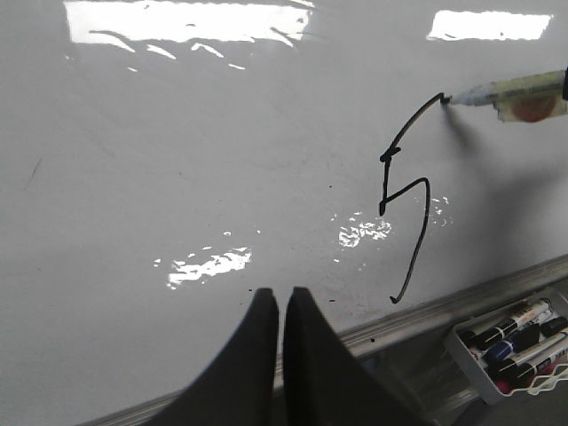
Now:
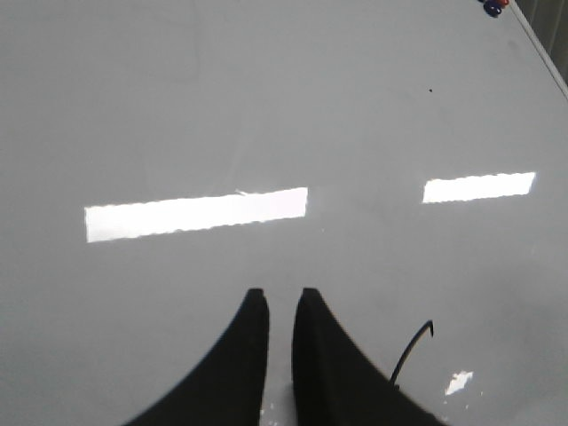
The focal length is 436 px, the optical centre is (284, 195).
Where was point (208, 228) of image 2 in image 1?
out of view
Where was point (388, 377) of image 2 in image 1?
[397, 132]
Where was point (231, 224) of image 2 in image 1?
out of view
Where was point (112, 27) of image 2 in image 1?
out of view
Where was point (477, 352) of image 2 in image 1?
[485, 125]
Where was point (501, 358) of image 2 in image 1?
[507, 134]
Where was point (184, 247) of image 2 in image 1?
out of view
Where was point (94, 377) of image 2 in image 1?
[100, 74]
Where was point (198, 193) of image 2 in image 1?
out of view
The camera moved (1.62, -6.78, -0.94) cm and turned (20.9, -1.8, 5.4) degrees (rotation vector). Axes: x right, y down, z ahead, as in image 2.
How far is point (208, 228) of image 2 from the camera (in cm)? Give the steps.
In image 1: out of view, so can't triangulate
Depth ≈ 30.3 cm
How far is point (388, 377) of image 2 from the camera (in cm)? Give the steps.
In image 1: (397, 132)
Lens distortion: small
Without the rotation = (397, 132) rotated by (-20.9, 1.8, -5.4) degrees = (414, 282)
Parallax in y = 282 - 377 = -95 px
Pixels from centre = 282 - 195 = 87 px
Depth = (focal length × move down - pixels from centre × move ahead) / parallax = (436 × (-6.78) - 87 × (-0.94)) / (-95) = (-2956.08 - (-81.78)) / (-95) = -2874.3 / (-95) = 30.3 cm
